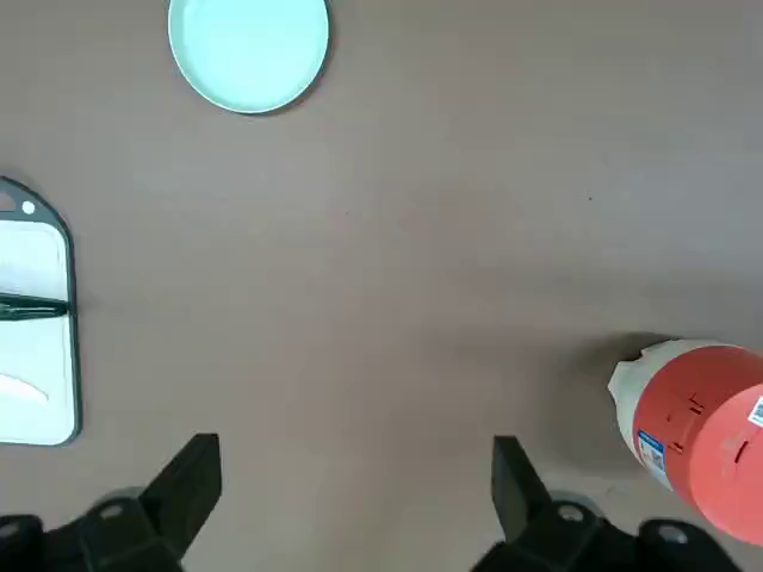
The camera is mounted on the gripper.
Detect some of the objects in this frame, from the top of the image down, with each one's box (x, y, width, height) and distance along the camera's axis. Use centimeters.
mint green plate: [168, 0, 162, 113], 55.2 cm
white cutting board: [0, 178, 80, 268], 63.2 cm
red plastic container: [609, 341, 154, 204], 45.0 cm

